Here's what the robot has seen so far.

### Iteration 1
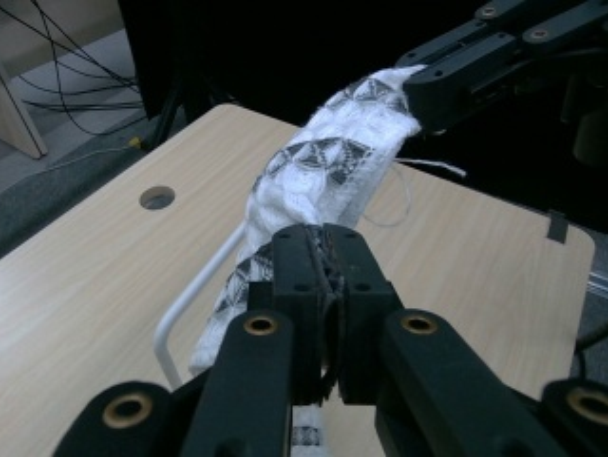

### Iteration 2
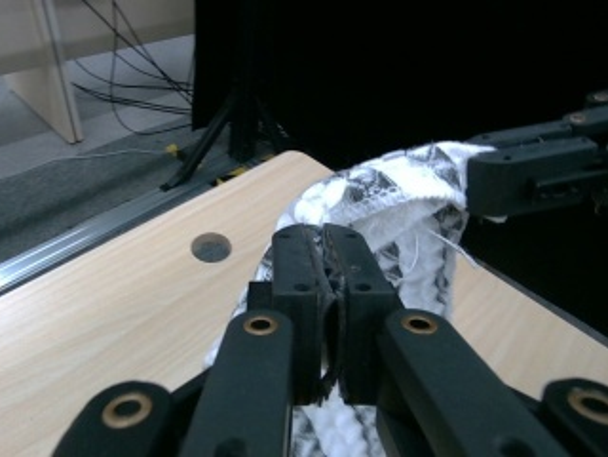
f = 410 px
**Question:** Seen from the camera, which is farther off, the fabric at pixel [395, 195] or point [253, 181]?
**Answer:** point [253, 181]

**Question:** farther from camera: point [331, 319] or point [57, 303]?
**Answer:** point [57, 303]

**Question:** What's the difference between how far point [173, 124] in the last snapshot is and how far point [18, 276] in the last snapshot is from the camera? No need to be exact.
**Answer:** 66cm

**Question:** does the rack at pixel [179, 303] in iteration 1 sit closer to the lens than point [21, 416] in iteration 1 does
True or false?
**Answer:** true

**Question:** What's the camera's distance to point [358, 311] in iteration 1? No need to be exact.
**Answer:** 8cm

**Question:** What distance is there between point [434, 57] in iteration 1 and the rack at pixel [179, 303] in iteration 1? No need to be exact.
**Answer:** 17cm

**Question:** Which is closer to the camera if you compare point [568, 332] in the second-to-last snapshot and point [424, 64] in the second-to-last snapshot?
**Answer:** point [424, 64] in the second-to-last snapshot

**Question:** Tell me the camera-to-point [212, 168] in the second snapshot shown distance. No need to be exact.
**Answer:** 158cm

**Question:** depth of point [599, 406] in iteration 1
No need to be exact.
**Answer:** 6cm

